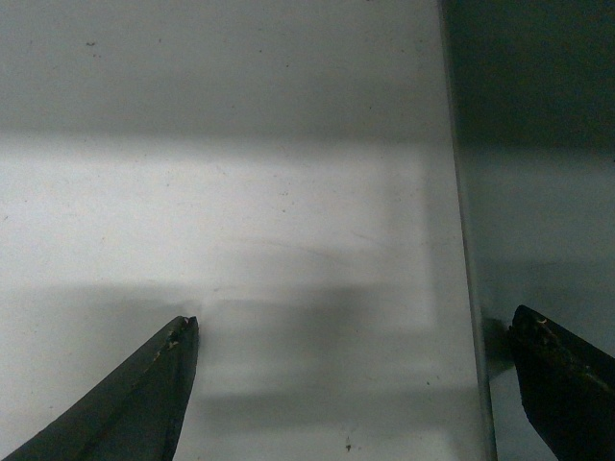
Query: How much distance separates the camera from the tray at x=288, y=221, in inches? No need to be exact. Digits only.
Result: 4
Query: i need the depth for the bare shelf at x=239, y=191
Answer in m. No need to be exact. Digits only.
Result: 0.11
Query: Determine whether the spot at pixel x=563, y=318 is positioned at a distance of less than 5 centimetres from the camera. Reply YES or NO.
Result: NO
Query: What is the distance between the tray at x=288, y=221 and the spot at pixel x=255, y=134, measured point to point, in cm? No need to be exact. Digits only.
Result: 3
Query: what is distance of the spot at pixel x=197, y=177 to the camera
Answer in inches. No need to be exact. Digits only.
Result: 5
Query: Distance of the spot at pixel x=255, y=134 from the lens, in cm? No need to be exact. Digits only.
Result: 12
